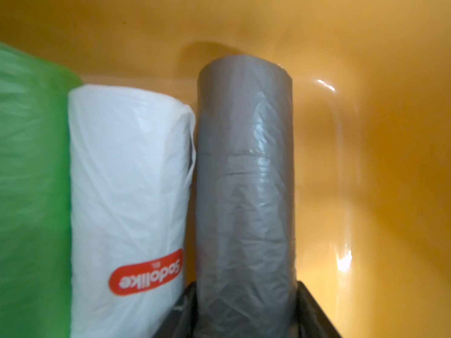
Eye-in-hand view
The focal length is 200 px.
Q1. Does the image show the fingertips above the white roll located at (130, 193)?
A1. No.

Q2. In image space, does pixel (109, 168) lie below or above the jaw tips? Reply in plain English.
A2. Pixel (109, 168) appears above the jaw tips in the photo.

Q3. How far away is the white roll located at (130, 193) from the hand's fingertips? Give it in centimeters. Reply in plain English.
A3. Straight-line range from the fingertips to the white roll located at (130, 193): 7 cm.

